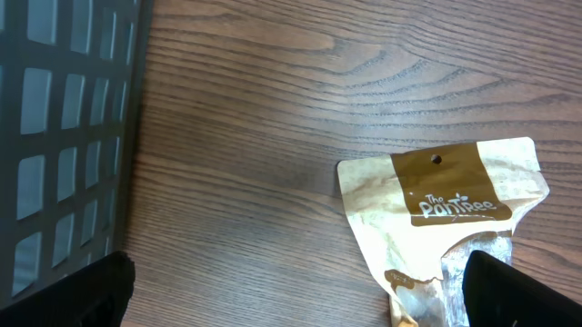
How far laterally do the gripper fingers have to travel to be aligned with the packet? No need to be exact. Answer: 11 centimetres right
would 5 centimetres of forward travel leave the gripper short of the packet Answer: yes
